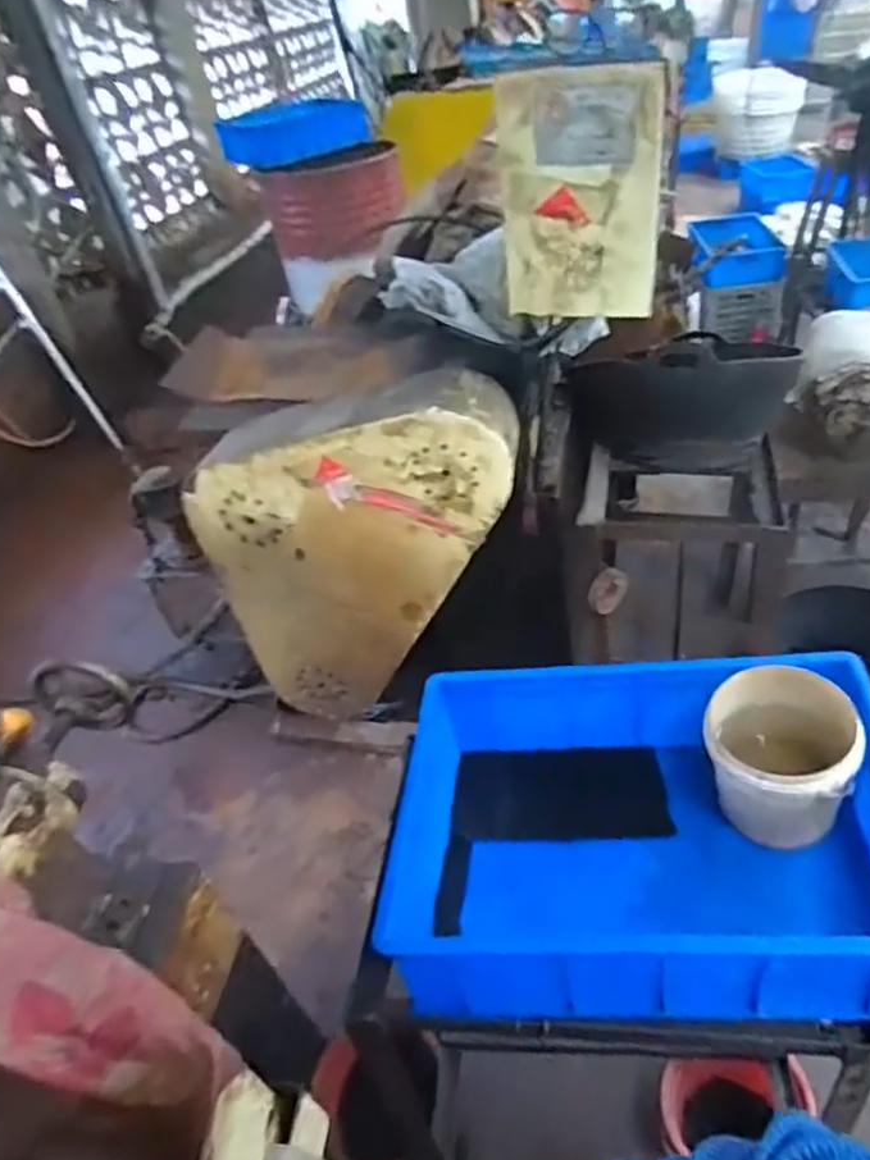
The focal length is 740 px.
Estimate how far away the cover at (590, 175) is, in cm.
94.5
